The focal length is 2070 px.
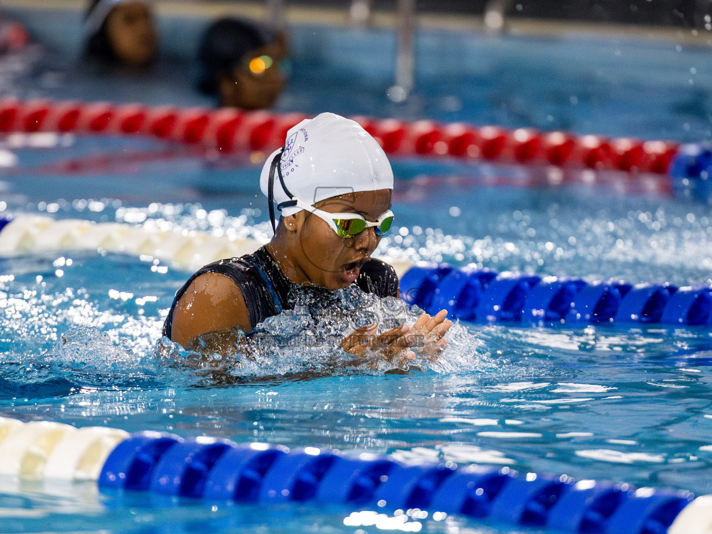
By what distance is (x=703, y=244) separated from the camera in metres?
10.5

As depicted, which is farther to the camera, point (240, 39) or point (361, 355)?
point (240, 39)

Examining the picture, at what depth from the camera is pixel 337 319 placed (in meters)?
6.30

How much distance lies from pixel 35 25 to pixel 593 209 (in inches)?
481

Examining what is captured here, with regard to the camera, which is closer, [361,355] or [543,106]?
[361,355]

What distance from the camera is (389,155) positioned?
1495 cm

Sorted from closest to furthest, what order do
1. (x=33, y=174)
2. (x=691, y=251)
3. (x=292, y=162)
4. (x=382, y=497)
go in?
(x=382, y=497) < (x=292, y=162) < (x=691, y=251) < (x=33, y=174)

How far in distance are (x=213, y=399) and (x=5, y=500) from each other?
125 cm

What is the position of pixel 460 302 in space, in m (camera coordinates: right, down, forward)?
(0.43, 0.14, 8.44)

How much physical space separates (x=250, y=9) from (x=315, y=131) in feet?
53.4

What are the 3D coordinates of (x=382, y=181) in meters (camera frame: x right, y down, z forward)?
(0.07, -0.24, 5.82)

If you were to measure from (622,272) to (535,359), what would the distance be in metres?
2.51

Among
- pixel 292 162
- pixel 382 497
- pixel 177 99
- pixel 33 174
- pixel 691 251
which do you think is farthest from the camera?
pixel 177 99

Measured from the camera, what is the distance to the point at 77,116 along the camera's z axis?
16034mm

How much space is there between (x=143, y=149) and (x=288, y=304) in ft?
31.0

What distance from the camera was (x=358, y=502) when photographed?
462cm

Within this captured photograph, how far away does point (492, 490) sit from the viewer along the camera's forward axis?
4.55 meters

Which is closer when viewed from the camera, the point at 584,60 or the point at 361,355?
the point at 361,355

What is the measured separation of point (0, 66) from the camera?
21.5 meters

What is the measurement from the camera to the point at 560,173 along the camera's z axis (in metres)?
14.2

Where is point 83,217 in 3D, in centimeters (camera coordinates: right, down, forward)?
(-149, -27, 1130)

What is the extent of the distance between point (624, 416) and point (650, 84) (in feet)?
43.1

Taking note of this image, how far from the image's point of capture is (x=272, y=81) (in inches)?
665
